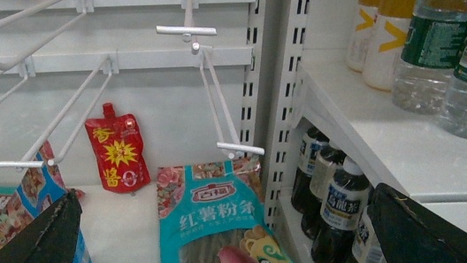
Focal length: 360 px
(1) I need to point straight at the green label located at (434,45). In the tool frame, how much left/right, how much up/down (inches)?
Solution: The sideways and vertical offset from the gripper's axis to the green label located at (434,45) is 10.4 inches right and 2.0 inches down.
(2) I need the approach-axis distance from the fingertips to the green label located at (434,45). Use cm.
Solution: 30.7 centimetres ahead.
